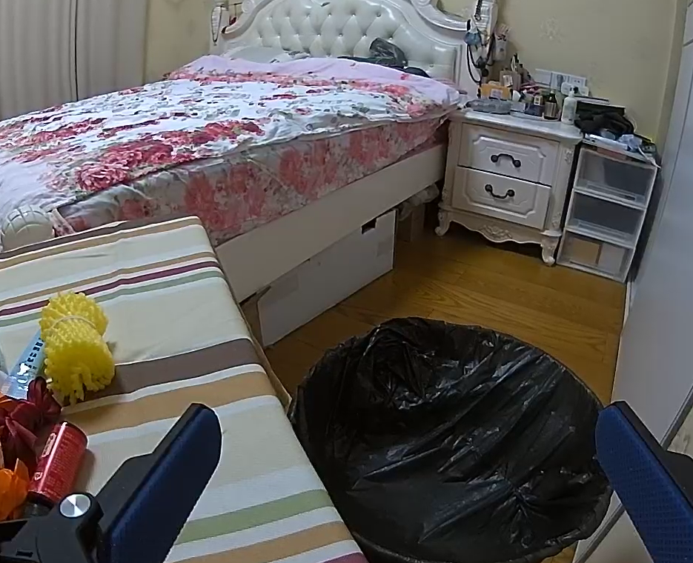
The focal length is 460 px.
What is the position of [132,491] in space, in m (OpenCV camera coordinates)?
(-0.040, 0.038, 0.071)

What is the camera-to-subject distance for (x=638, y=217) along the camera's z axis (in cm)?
151.8

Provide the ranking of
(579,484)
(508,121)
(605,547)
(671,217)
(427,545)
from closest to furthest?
1. (579,484)
2. (427,545)
3. (605,547)
4. (671,217)
5. (508,121)

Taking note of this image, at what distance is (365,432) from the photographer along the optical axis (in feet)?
1.402

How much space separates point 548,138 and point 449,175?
0.449 meters

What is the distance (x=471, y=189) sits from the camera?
1.815 m

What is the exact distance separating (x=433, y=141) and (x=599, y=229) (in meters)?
0.764

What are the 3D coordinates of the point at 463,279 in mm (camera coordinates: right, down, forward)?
(435, -7, 1668)

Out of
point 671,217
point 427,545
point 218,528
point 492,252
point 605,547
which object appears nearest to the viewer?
point 218,528

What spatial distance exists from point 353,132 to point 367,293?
574 mm

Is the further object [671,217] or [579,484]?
[671,217]

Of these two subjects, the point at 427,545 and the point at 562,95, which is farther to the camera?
the point at 562,95

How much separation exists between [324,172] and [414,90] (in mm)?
620

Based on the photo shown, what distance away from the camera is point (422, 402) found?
1.401ft

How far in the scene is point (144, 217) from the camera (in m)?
0.781

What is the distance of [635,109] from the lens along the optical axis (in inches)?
65.02

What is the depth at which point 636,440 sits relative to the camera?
76mm

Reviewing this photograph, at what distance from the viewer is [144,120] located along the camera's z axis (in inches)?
44.21

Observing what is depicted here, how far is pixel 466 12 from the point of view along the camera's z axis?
1.904 metres

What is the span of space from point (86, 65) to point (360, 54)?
191.3 centimetres

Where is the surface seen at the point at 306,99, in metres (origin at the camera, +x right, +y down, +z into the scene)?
(-0.139, -0.576, 1.378)

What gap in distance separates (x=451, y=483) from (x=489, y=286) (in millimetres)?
1314

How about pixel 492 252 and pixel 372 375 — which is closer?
pixel 372 375
